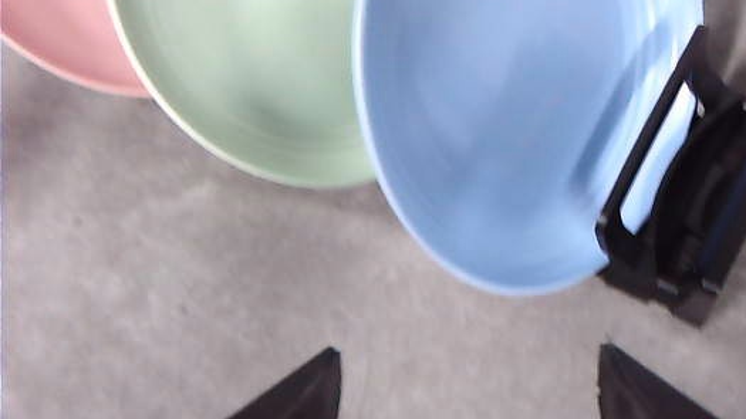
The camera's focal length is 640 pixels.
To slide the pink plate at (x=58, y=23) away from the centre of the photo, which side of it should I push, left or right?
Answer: right
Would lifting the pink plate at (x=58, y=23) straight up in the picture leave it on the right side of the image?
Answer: no
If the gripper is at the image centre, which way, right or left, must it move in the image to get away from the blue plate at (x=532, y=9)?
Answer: left
